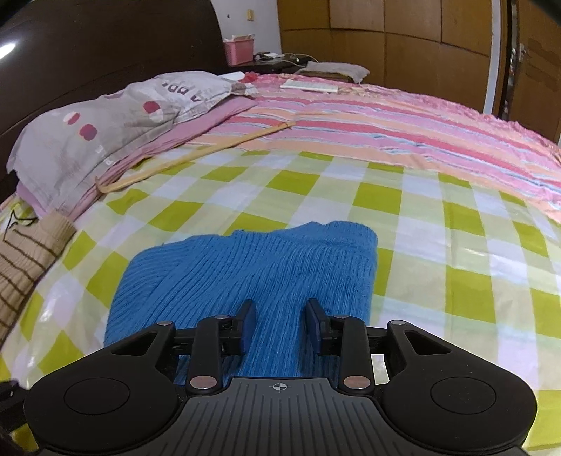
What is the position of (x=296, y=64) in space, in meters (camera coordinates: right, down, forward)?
(0.080, -0.977, 1.193)

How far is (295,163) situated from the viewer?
384 millimetres

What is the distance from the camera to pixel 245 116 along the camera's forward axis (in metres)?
0.629

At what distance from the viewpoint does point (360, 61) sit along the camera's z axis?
5.155ft

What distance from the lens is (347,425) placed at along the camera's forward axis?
44 millimetres

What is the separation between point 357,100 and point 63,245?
0.804m

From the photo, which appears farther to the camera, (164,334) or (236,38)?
(236,38)

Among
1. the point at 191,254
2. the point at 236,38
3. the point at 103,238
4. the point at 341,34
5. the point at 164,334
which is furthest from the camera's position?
the point at 341,34

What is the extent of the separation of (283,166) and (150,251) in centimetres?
24.5

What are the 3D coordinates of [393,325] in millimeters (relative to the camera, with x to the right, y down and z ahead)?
(40, 29, 83)

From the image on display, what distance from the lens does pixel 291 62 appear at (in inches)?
45.02

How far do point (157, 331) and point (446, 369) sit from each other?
0.090 metres

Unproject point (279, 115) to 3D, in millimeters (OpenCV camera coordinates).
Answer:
(-4, -324, 616)

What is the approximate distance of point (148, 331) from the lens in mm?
78

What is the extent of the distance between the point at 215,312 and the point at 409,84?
2.101 m

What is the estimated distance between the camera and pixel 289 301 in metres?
0.148

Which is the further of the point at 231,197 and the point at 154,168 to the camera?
the point at 154,168

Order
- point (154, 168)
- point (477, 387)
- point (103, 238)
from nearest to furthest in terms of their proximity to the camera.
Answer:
1. point (477, 387)
2. point (103, 238)
3. point (154, 168)

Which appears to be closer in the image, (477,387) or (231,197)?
(477,387)

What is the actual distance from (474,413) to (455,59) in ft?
7.137

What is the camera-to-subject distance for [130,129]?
421mm

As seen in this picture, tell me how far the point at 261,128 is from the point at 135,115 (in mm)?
285

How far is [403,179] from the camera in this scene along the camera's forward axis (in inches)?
13.14
